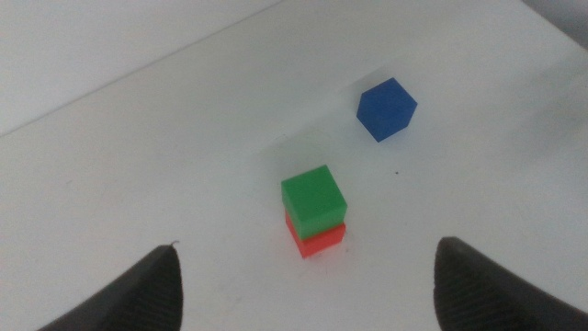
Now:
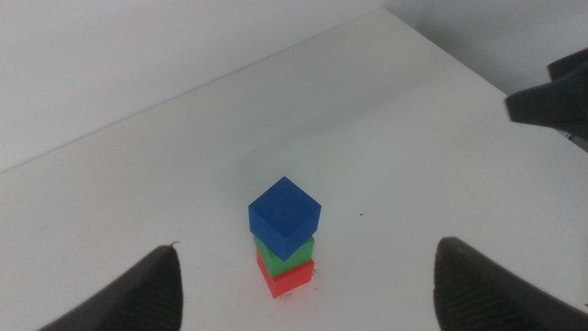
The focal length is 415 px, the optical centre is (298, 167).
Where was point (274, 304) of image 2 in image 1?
[303, 265]
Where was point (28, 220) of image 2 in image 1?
[54, 174]
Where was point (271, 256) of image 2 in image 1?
[301, 219]
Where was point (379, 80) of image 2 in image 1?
[421, 21]
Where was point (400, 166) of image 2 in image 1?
[441, 120]
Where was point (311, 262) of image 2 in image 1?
[343, 225]
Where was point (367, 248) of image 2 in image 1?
[403, 209]
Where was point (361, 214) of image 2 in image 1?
[397, 172]
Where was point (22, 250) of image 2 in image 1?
[49, 205]
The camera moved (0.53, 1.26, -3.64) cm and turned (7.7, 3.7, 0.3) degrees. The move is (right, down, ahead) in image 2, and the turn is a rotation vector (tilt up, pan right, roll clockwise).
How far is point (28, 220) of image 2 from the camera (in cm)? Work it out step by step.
In image 1: (54, 174)
Lens distortion: small
Corrected for the turn = (54, 174) rotated by (-7.7, -3.7, -0.3) degrees = (13, 233)
Parallax in x = 13 - 28 = -15 px
Pixels from centre = 13 - 298 = -285 px
Depth = (focal length * move right - pixels from centre * move ahead) / parallax = (415 * 0.53 - (-285) * (-3.64)) / (-15) = (219.95 - 1037.4) / (-15) = -817.45 / (-15) = 54.5 cm
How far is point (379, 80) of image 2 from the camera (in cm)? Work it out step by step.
In image 1: (421, 21)
Lens distortion: small
Corrected for the turn = (421, 21) rotated by (-7.7, -3.7, -0.3) degrees = (388, 83)
Parallax in x = 388 - 379 = 9 px, too small to triangulate
Depth: about 70.8 cm
